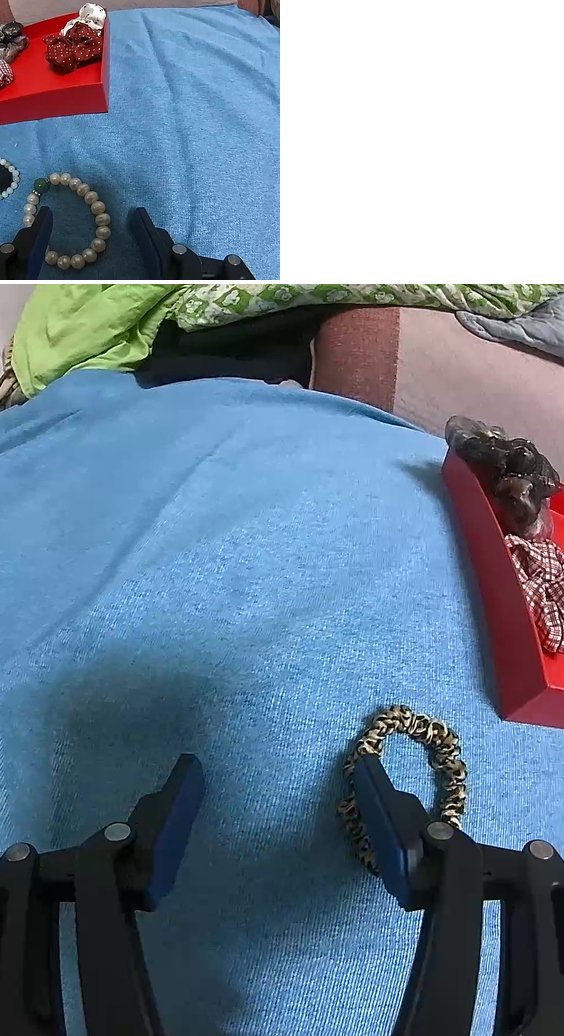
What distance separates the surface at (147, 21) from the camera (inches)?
12.3
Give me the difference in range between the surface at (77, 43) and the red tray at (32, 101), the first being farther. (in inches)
2.4
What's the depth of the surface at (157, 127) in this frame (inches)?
6.7
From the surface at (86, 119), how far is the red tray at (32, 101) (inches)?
2.2
